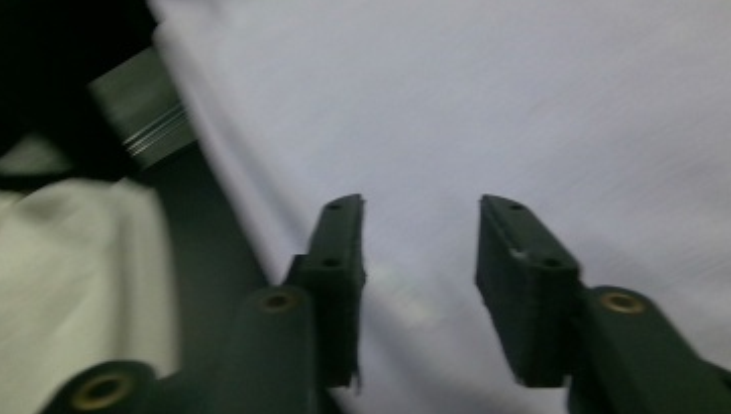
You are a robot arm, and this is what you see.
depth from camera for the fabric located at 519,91 21.0 centimetres.
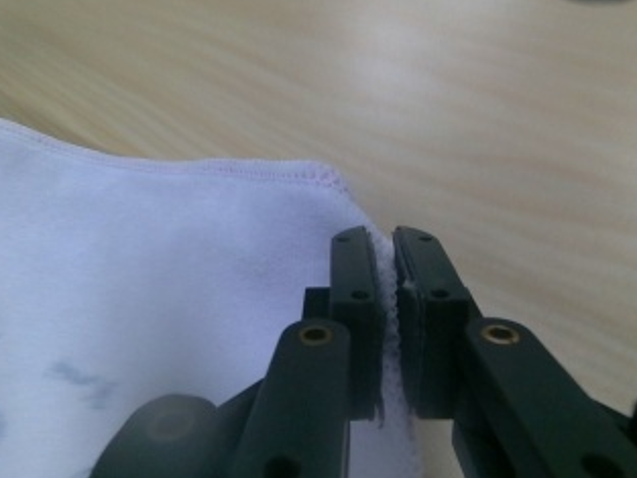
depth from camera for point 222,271 14.2 centimetres.
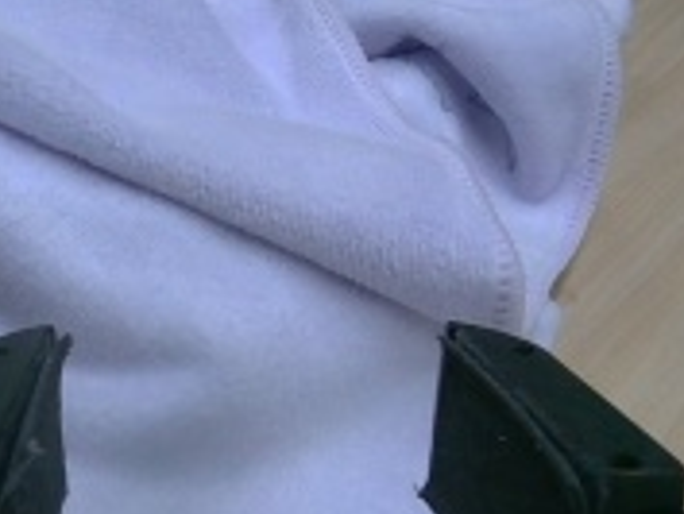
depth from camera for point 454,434 9.8 centimetres.
